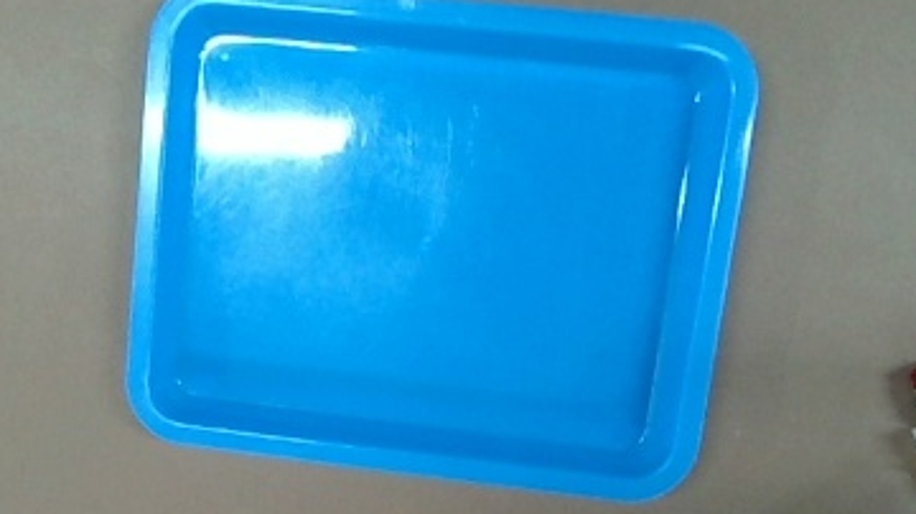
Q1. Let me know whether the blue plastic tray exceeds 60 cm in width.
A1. No.

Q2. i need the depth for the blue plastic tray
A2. 58.0 cm.

